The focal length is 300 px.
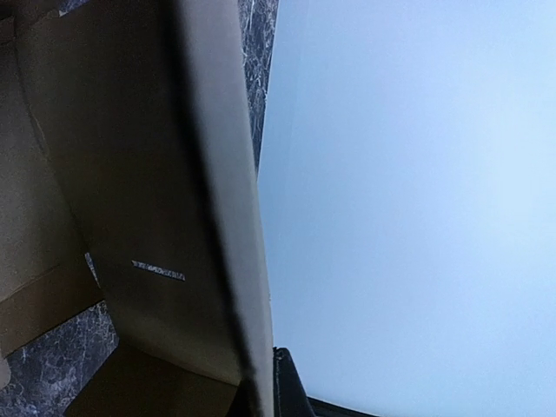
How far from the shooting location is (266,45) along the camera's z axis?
1.296 feet

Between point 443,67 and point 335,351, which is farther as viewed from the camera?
point 335,351

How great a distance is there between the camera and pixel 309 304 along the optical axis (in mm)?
533

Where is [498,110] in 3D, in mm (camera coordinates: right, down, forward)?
(345, -149, 342)

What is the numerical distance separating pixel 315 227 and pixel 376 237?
0.103 meters

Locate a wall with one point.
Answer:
(148, 174)

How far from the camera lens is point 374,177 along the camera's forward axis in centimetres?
44.1

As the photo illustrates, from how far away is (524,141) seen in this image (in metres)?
0.334

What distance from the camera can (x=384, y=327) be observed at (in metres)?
0.490

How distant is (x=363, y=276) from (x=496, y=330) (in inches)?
11.38

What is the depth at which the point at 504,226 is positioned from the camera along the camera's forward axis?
37.4 cm

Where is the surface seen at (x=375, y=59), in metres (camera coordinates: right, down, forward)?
(0.161, -0.228, 0.396)

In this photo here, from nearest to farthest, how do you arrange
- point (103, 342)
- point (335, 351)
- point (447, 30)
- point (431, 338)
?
point (103, 342) < point (447, 30) < point (431, 338) < point (335, 351)

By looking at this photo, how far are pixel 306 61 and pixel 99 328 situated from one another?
1.491 ft

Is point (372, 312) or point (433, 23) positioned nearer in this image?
point (433, 23)

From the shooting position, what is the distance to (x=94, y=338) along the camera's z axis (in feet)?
0.712

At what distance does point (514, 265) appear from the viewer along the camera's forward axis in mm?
376

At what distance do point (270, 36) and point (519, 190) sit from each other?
18.03 inches
